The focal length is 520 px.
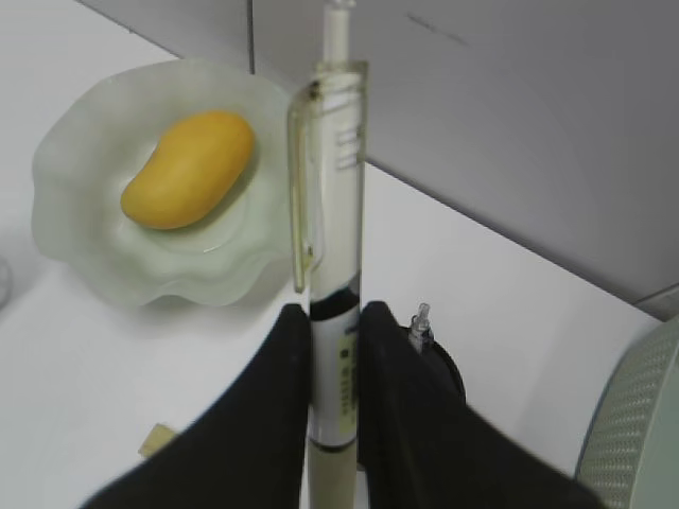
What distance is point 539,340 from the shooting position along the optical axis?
422mm

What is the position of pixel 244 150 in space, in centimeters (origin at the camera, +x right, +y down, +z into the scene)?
(-8.0, -7.0, 43.0)

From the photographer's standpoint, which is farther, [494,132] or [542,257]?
[542,257]

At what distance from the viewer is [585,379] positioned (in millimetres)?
413

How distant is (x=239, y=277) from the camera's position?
387 mm

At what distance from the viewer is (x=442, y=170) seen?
444mm

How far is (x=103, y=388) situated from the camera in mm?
373

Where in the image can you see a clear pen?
(330, 211)

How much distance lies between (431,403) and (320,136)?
2.01 inches

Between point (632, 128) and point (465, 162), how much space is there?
12.7cm

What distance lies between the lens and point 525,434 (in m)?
0.391

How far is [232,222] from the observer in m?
0.441

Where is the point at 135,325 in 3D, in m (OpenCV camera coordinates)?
(-0.155, 0.068, 0.394)

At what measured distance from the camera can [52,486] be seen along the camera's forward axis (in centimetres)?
34.6

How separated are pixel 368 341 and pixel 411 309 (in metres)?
0.330

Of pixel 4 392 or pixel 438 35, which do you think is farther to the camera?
pixel 4 392

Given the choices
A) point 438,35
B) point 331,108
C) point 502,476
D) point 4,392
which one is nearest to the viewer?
point 502,476

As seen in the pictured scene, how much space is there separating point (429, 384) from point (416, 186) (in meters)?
0.405
